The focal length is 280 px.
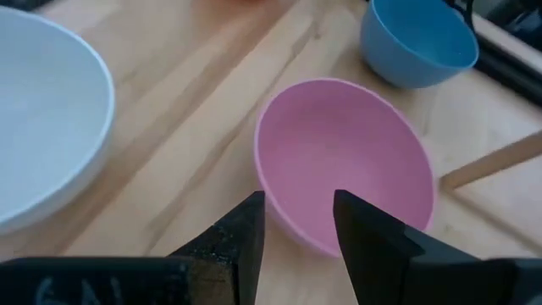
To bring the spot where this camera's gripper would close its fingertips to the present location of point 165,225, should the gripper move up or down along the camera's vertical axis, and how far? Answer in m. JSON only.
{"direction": "down", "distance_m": 0.038}

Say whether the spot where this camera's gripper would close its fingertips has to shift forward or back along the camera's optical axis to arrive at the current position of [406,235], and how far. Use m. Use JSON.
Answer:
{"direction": "back", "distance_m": 0.042}

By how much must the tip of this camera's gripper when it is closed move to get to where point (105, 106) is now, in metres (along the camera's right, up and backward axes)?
(-0.116, 0.049, -0.063)

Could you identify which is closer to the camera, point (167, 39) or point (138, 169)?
point (138, 169)

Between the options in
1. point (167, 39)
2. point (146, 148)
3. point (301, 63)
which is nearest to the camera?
point (146, 148)

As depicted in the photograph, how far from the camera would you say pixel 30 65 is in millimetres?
195

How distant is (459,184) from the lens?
295 millimetres

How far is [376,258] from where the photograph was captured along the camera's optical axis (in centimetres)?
7.1

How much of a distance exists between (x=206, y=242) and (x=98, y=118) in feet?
0.531

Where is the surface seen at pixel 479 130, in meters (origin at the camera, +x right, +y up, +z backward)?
(0.296, 0.033, -0.384)

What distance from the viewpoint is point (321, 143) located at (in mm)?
273

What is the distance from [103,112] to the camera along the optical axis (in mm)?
174

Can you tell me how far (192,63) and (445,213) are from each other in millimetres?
321

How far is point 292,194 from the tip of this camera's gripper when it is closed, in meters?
0.147

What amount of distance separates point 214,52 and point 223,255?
0.291 m

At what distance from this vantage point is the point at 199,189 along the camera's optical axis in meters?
0.233

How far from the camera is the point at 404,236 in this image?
0.218 ft

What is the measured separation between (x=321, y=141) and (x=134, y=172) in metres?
0.172

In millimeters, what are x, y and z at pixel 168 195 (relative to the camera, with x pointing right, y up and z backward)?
(-84, -34, -223)

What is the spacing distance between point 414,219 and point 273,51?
9.61 inches

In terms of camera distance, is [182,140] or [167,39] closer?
[182,140]

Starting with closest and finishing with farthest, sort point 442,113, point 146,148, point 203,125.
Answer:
1. point 146,148
2. point 203,125
3. point 442,113

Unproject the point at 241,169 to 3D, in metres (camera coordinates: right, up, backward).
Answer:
(-0.028, -0.015, -0.252)

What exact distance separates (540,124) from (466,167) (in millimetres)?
283

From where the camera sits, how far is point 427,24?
377 mm

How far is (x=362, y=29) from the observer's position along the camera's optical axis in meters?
0.333

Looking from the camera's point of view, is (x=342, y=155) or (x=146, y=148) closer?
(x=146, y=148)
